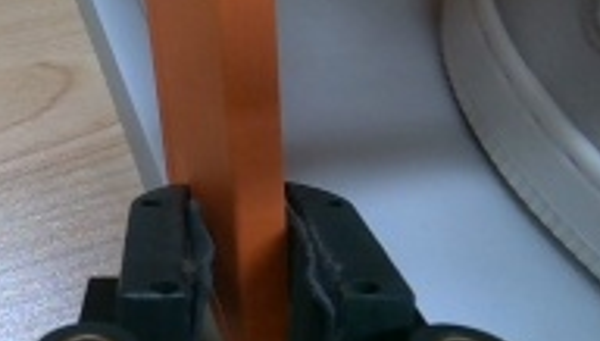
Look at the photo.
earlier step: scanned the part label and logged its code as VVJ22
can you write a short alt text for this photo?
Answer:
a dark two-jawed gripper holds a long orange bar above a pale surface.
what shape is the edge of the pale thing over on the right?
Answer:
its edge is curved, like part of a circle.
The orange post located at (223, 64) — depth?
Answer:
I'd estimate 2.7 in.
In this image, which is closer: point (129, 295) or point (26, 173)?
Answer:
Point (129, 295), by the look of it.
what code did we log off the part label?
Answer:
the code logged from the label was VVJ22.
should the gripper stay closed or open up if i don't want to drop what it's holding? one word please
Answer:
closed
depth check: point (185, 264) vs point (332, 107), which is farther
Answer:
Looks like point (332, 107).
